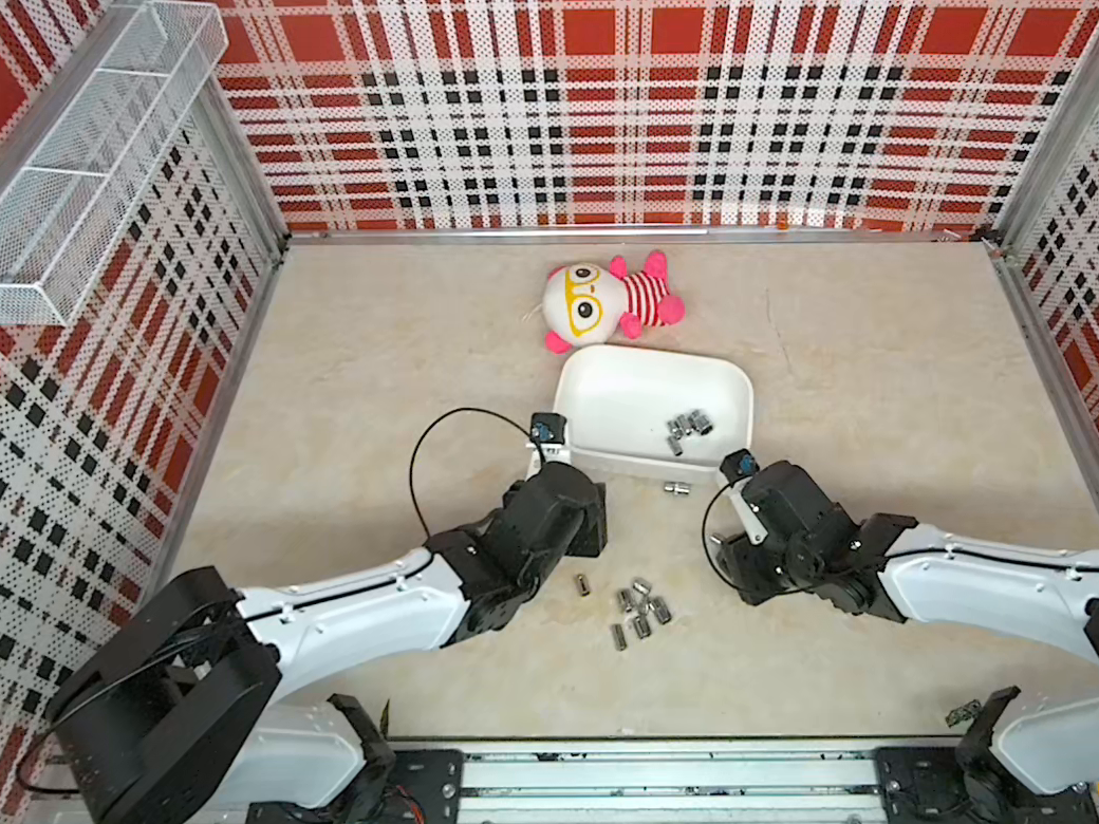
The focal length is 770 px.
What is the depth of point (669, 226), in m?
1.28
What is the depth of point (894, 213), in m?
1.26
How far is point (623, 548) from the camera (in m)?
0.92
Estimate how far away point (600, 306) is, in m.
1.05
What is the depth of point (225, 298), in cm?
114.3
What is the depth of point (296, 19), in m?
0.98
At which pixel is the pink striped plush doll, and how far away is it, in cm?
(584, 303), 105.3 cm
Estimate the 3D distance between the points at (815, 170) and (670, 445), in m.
0.52
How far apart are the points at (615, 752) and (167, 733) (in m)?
0.49
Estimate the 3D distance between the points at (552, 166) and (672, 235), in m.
0.25
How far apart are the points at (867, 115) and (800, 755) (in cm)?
83.4
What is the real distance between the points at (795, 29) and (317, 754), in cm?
94.8
